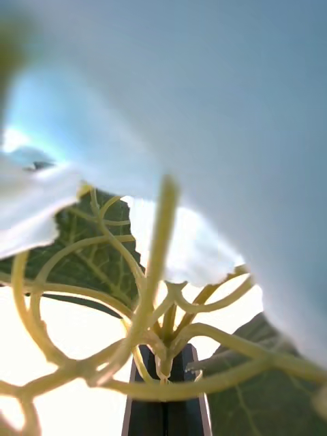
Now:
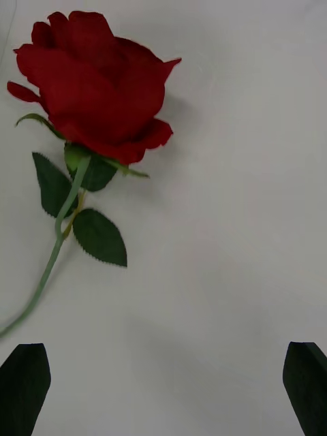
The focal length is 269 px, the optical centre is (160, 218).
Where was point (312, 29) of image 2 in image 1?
out of view
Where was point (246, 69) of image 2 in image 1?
out of view
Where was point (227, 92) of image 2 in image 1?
out of view
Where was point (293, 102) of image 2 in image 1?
out of view
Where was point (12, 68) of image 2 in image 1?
out of view
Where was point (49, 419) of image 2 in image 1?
out of view
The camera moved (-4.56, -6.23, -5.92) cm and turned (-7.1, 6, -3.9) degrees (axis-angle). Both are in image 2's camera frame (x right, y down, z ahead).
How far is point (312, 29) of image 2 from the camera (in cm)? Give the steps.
Match in image 1: out of view, so can't triangulate
Depth by eye ≈ 16.3 cm
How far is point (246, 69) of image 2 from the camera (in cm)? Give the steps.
Match in image 1: out of view, so can't triangulate
Depth by eye ≈ 17.4 cm
